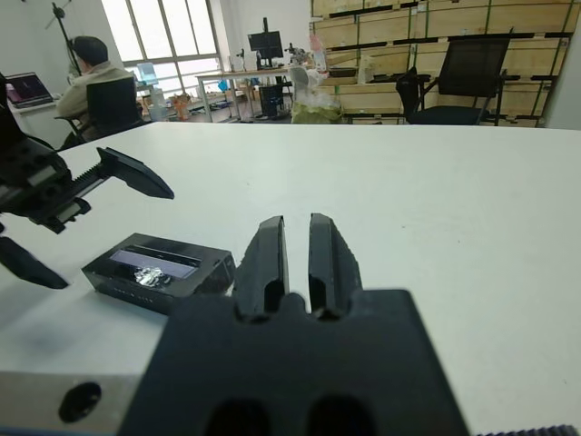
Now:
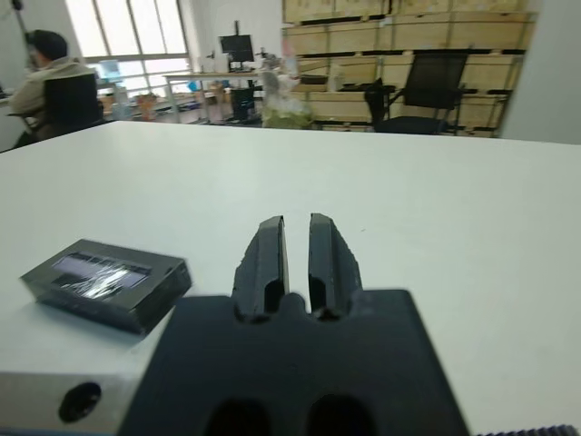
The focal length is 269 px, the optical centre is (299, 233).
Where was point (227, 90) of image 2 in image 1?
[256, 87]
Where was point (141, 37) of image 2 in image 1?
[174, 40]
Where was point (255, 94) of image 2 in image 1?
[284, 89]
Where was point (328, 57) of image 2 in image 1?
[358, 49]
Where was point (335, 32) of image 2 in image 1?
[365, 22]
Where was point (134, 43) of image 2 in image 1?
[168, 45]
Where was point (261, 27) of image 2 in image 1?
[290, 22]
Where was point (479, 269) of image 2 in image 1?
[532, 267]
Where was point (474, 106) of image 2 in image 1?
[517, 93]
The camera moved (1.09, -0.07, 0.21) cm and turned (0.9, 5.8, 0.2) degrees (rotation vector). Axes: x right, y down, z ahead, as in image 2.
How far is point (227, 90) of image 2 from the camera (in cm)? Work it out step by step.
Match in image 1: (256, 87)
Lens distortion: small
Without the rotation = (256, 87) rotated by (-0.9, -5.8, -0.2) degrees = (227, 90)
Disparity in x = 227 - 227 = 0 px, too small to triangulate
Estimated depth ≈ 376.7 cm
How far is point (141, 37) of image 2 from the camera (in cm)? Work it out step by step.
Match in image 1: (174, 40)
Lens distortion: small
Without the rotation = (174, 40) rotated by (-0.9, -5.8, -0.2) degrees = (140, 37)
Disparity in x = 140 - 141 = -1 px, too small to triangulate
Estimated depth ≈ 368.6 cm
